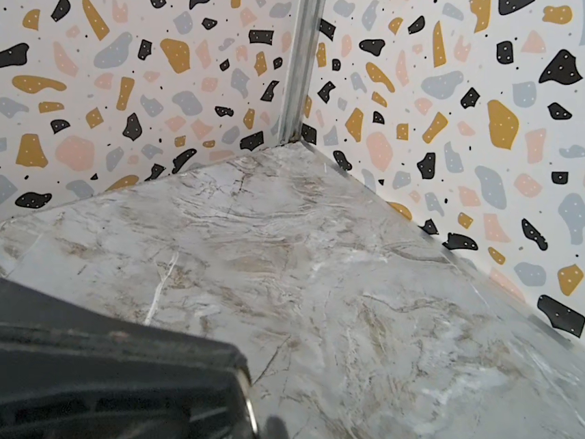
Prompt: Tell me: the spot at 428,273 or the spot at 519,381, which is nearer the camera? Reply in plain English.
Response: the spot at 519,381

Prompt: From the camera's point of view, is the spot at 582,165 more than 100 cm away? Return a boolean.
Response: False

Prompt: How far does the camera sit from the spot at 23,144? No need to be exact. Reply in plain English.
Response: It's roughly 61 cm from the lens.

